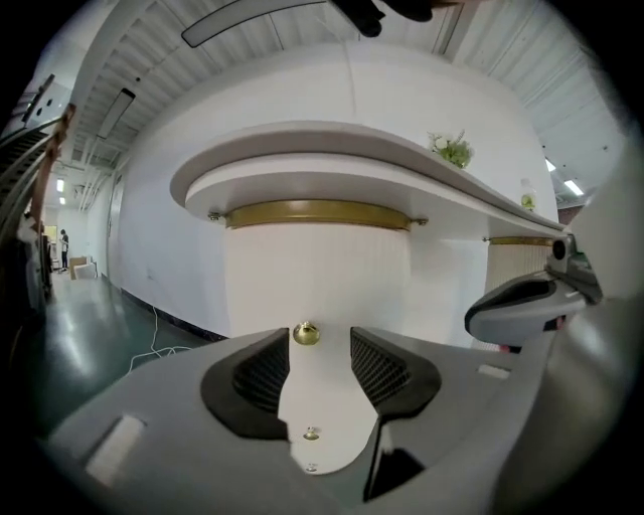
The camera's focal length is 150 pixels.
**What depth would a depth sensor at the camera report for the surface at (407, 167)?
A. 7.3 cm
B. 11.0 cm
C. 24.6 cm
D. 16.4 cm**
B.

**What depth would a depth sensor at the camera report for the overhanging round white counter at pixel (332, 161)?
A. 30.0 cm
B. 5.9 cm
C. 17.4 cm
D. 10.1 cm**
D.

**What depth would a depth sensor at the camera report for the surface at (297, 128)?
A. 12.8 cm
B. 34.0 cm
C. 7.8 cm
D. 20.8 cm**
C.

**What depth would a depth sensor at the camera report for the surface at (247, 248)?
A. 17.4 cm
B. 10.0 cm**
A.

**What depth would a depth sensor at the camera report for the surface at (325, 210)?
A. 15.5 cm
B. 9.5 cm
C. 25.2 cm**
A.

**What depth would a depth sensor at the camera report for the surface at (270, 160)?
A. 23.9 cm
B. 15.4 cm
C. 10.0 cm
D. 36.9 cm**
C.

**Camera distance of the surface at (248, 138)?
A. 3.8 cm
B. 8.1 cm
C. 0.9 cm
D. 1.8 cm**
B.

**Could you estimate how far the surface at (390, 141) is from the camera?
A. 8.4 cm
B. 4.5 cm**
A.

